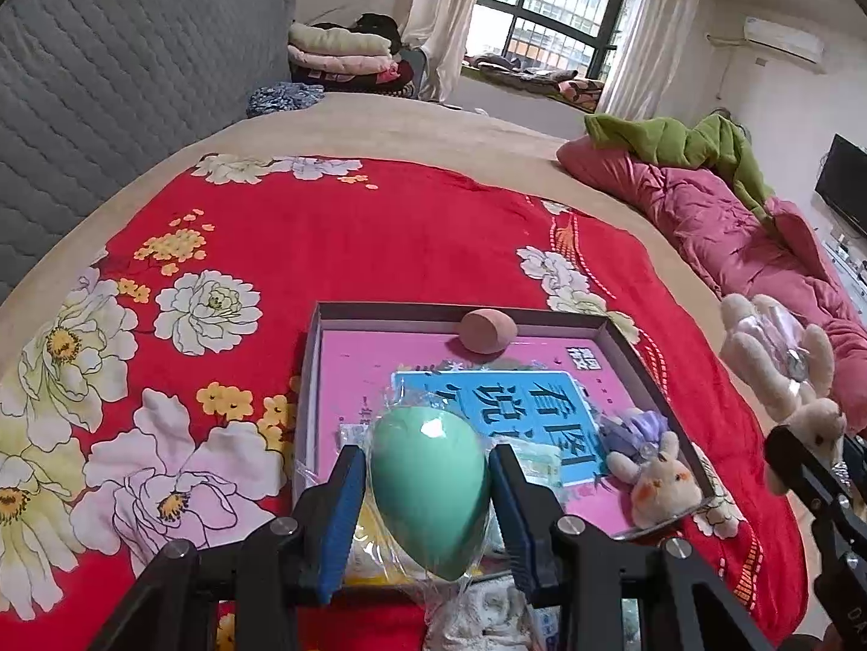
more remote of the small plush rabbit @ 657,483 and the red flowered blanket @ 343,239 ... The red flowered blanket
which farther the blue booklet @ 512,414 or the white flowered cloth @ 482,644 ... The blue booklet
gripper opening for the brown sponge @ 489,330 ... 5 centimeters
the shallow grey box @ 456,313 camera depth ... 33 centimeters
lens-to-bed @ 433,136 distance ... 91 centimeters
